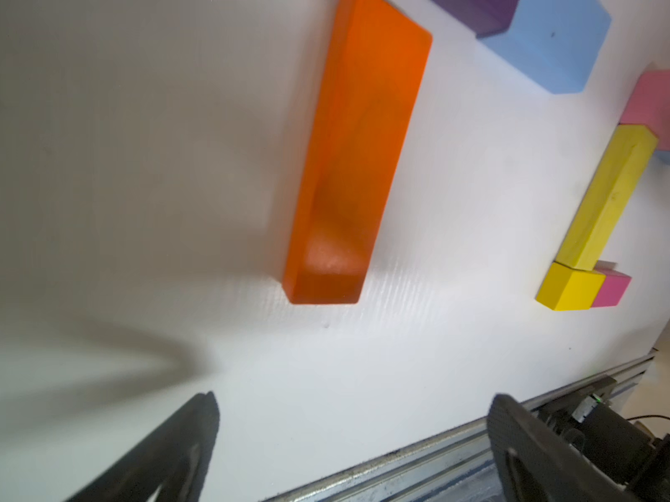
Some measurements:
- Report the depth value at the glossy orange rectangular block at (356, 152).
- Its depth is about 0.09 m.
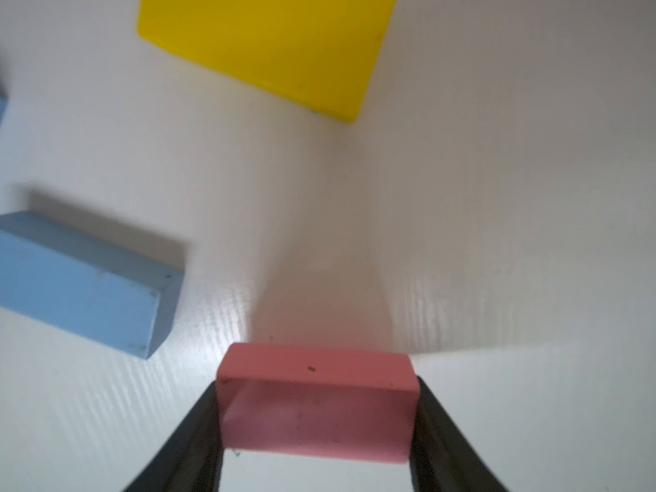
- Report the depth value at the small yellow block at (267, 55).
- Its depth is about 0.07 m.
